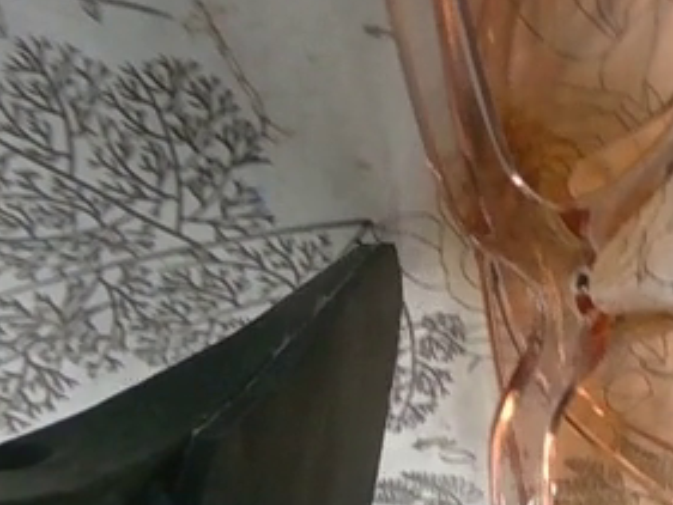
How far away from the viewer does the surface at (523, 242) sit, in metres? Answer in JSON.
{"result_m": 0.150}
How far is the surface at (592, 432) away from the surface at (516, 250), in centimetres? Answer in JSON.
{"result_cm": 3.6}
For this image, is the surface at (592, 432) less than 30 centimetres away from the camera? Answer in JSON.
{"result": true}
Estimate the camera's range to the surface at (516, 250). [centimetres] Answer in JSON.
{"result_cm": 15.2}
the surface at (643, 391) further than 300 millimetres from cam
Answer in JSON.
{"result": false}
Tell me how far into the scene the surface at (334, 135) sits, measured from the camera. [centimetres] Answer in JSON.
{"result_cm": 14.5}
